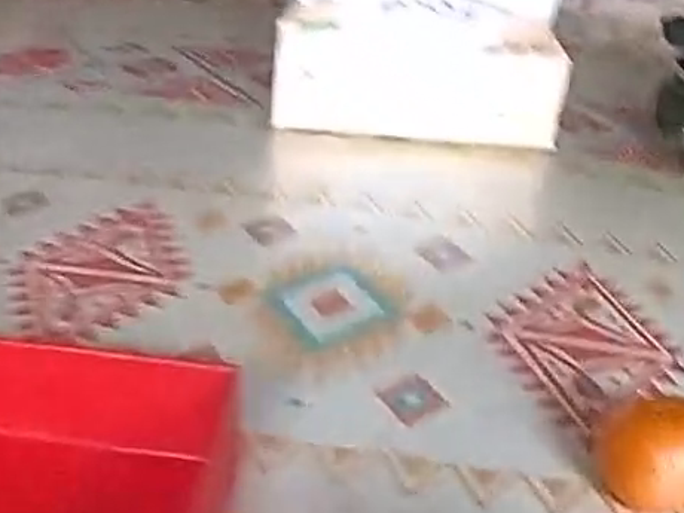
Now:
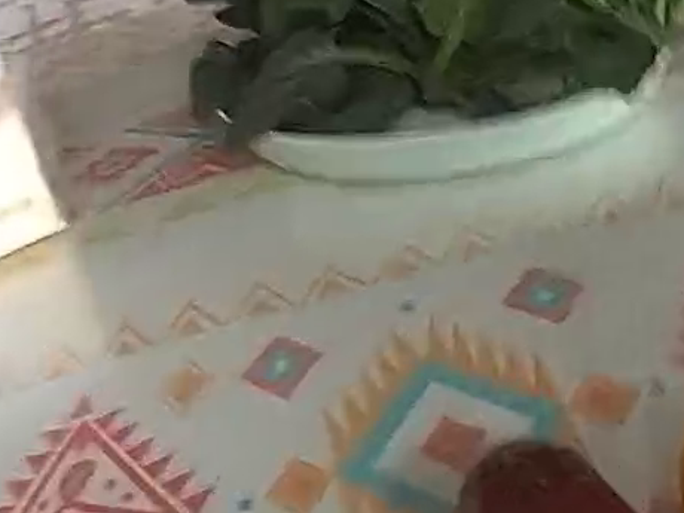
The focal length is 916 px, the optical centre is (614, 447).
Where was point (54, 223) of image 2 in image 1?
[548, 143]
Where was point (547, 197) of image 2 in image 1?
out of view
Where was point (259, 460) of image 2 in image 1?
out of view
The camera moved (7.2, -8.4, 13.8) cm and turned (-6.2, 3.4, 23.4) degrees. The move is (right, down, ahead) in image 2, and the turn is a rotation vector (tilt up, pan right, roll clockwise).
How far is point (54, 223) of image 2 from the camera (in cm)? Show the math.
Same point in image 1: (548, 143)
Lens distortion: too large to triangulate
Estimated depth ≈ 26.9 cm
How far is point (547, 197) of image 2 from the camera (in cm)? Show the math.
Same point in image 1: out of view, so can't triangulate
Estimated depth ≈ 27.3 cm
